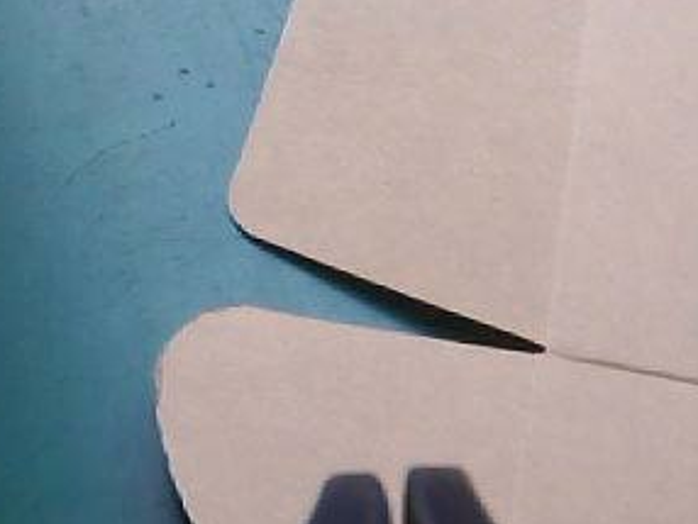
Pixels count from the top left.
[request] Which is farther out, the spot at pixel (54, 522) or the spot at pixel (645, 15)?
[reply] spot at pixel (645, 15)
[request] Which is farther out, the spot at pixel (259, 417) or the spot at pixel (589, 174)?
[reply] spot at pixel (589, 174)
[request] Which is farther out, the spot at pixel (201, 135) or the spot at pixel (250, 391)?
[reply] spot at pixel (201, 135)
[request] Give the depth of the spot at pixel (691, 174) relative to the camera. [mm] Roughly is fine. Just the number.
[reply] 357
